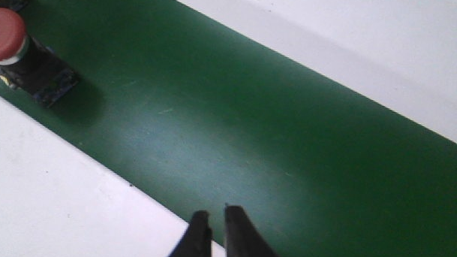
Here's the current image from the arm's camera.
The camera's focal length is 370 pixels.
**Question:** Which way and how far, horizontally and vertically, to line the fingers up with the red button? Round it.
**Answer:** left by 14 cm; up by 5 cm

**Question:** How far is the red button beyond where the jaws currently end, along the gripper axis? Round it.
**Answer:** about 14 cm

